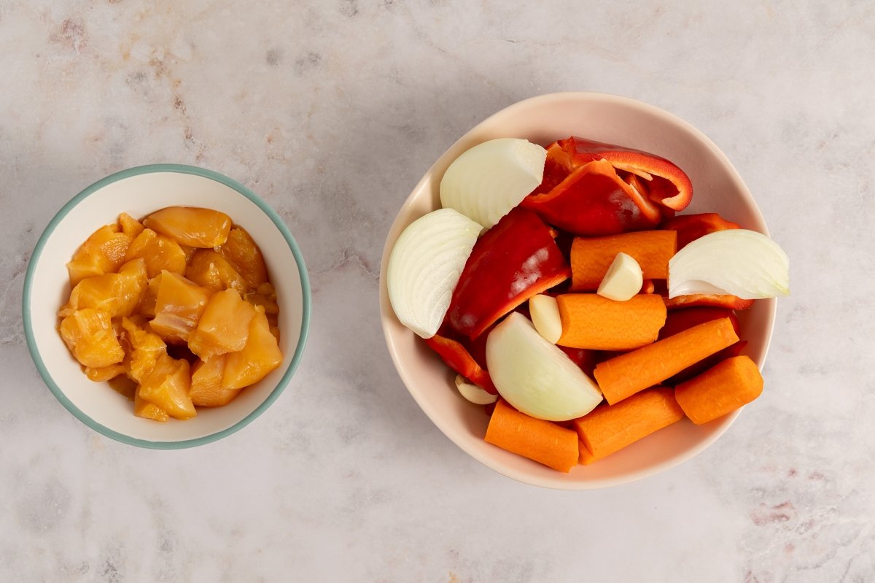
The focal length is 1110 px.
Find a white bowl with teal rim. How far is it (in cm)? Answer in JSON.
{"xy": [141, 203], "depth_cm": 58.3}
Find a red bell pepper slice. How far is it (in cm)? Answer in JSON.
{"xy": [595, 202], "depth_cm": 58.7}
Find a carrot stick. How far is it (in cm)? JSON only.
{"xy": [661, 358], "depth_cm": 58.9}
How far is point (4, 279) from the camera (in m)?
0.65
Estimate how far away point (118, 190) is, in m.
0.57
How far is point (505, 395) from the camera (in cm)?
59.5
